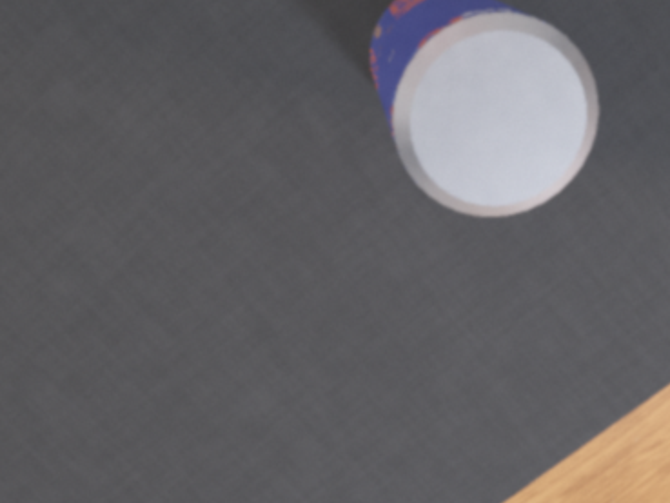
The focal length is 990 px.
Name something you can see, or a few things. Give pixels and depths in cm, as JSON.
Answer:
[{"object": "can", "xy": [482, 98], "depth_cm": 24.8}]

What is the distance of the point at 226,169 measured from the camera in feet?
1.282

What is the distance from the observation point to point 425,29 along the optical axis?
26.3 centimetres

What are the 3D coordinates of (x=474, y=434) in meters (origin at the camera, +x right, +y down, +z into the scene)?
(0.061, 0.080, 0.430)

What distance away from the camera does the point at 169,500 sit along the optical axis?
1.437 ft

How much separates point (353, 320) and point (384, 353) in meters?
0.020

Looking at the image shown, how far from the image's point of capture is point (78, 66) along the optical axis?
37.7cm

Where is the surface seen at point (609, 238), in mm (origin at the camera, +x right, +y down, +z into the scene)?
(112, -5, 402)

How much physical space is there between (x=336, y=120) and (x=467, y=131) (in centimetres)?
14.0

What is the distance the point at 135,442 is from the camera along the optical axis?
42.9 centimetres

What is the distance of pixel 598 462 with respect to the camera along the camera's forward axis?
133.1 centimetres

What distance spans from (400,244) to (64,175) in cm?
13.6

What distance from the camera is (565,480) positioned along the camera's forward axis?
1.339 m

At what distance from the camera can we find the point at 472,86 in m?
0.247
